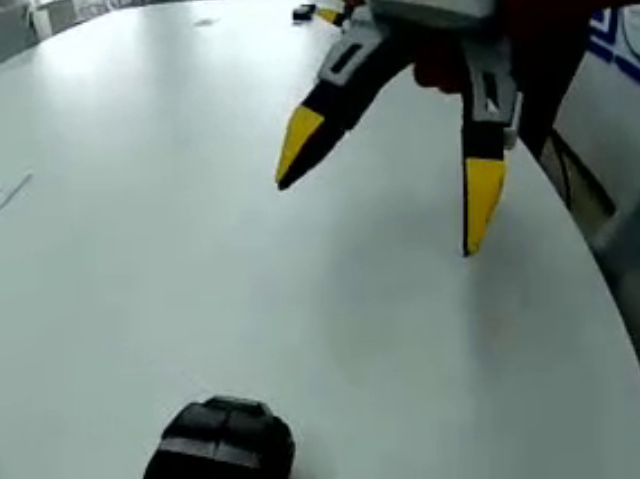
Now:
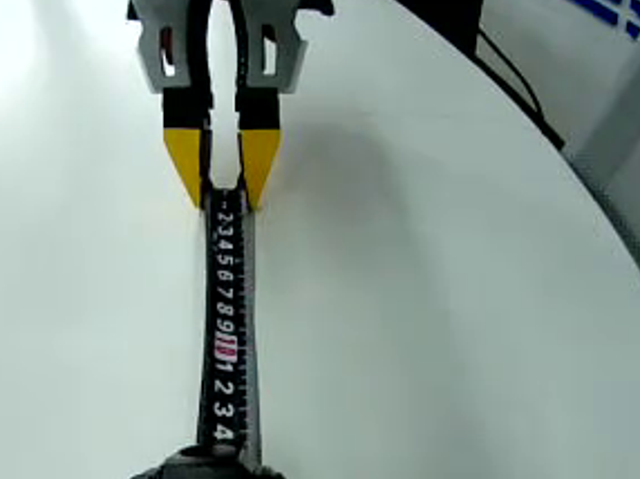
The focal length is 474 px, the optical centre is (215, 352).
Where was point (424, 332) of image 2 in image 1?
[430, 367]
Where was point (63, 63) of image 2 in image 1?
[179, 105]
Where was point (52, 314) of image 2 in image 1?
[147, 310]
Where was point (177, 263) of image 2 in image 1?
[251, 288]
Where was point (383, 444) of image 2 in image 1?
[379, 442]
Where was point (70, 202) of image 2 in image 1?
[173, 228]
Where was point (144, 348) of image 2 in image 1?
[214, 345]
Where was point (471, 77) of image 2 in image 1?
[530, 164]
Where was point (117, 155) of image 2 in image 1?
[216, 196]
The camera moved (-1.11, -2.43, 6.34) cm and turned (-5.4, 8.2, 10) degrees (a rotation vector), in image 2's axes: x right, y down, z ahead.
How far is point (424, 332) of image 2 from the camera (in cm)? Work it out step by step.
Match in image 1: (430, 367)
Lens distortion: too large to triangulate
Estimated depth: about 19.9 cm
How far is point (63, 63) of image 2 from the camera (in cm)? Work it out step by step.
Match in image 1: (179, 105)
Lens distortion: too large to triangulate
Estimated depth: about 44.7 cm
